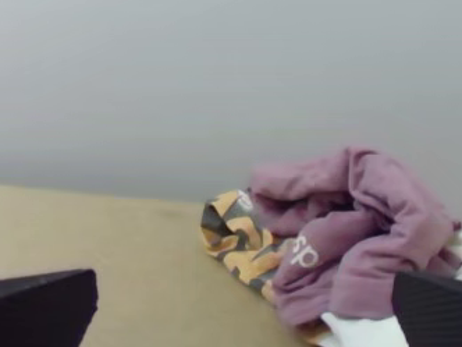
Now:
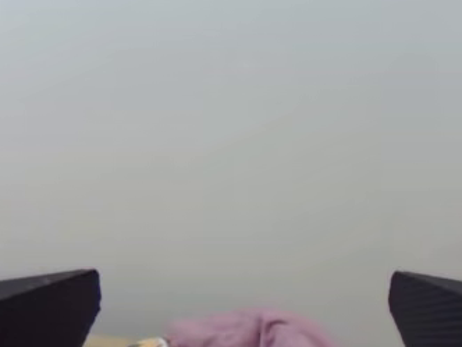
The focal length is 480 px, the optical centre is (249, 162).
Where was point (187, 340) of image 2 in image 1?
[269, 183]
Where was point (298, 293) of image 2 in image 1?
[378, 149]
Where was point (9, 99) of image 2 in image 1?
out of view
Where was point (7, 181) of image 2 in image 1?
[70, 54]
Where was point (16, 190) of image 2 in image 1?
[79, 61]
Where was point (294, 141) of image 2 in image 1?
out of view
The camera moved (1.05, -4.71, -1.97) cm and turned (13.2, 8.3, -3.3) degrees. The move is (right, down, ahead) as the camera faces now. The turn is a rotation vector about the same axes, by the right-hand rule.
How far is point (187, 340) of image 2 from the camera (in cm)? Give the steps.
Same point in image 1: (269, 183)
Lens distortion: too large to triangulate
Estimated depth ≈ 37.6 cm
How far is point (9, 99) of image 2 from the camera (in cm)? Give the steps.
Same point in image 1: out of view, so can't triangulate
Estimated depth ≈ 55.9 cm
